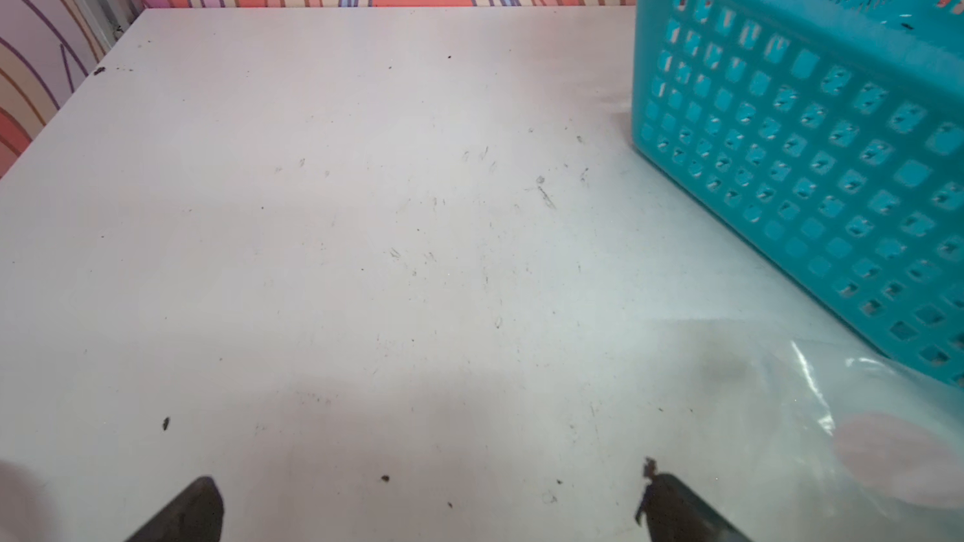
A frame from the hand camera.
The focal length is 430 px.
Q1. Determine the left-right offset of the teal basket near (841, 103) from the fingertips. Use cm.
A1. right 13.4 centimeters

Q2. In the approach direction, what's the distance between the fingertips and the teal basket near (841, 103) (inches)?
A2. about 3.4 inches

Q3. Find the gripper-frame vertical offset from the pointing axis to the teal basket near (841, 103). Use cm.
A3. up 6.6 centimeters

